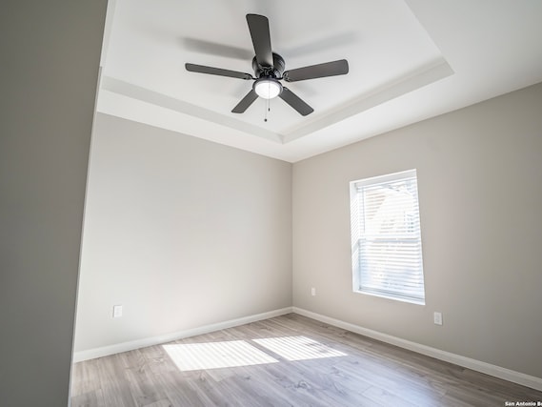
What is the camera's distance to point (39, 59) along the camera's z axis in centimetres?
88

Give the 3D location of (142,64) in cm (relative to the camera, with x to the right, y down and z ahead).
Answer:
(-112, -122, 235)

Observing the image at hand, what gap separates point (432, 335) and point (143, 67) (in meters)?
3.84

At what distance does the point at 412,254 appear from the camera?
299 centimetres

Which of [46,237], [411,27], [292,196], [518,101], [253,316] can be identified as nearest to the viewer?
[46,237]

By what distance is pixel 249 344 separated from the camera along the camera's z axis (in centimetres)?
303

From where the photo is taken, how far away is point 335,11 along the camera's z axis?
1.79 metres

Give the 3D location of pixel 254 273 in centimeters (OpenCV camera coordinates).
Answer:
(-24, 105, 399)

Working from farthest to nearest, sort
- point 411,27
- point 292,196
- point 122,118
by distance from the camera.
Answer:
point 292,196
point 122,118
point 411,27

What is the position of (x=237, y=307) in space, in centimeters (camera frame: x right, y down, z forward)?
(-46, 147, 375)

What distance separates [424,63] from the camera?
2.22 m

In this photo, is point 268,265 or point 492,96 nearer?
point 492,96

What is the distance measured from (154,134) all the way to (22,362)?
2.88 m

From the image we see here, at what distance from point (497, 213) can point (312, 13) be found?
234 cm

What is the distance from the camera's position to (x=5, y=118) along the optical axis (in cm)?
82

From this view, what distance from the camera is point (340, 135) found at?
345 cm

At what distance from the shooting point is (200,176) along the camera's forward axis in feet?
11.8

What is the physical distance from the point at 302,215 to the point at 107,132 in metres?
2.90

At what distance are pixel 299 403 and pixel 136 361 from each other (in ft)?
5.51

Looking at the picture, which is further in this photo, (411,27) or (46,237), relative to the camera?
(411,27)

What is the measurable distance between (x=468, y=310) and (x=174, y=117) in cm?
364

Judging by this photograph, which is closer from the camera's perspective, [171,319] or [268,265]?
[171,319]

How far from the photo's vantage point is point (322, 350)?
285cm
